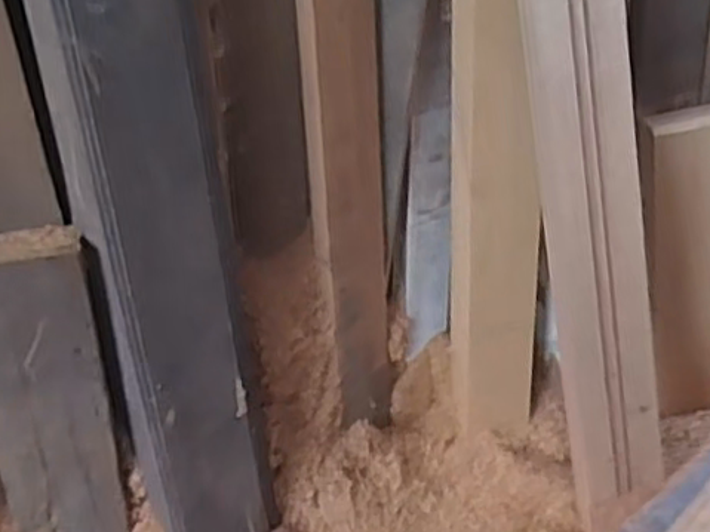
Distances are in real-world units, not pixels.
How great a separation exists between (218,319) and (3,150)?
0.270 metres

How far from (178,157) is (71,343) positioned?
8.47 inches

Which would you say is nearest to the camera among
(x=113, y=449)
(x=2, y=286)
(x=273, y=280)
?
(x=2, y=286)

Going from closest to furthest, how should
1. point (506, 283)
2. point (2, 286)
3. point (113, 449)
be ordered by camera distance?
point (2, 286)
point (113, 449)
point (506, 283)

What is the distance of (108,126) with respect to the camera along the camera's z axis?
82.6 cm

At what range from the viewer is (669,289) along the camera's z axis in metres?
1.251

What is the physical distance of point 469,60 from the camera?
1057 millimetres

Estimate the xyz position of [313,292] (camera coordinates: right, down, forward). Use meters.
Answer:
(-0.051, 0.033, 1.122)

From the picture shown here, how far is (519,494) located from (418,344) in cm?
24.9

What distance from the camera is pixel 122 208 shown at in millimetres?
849

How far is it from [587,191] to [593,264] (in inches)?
3.46

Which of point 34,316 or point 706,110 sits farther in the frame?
point 706,110

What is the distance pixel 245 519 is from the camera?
106.7 centimetres

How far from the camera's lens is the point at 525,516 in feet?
3.940

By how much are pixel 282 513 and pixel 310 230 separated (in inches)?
14.15

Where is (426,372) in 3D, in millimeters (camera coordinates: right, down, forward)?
(104, 155, 1303)

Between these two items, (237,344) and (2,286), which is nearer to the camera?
(2,286)

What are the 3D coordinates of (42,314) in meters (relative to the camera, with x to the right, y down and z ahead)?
(-0.303, 0.048, 0.876)

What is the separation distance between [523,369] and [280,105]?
1.736ft

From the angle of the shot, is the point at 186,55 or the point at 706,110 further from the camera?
the point at 706,110

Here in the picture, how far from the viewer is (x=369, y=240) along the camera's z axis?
45.32 inches

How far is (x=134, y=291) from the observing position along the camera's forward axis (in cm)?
88.8

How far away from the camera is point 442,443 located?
4.230 feet
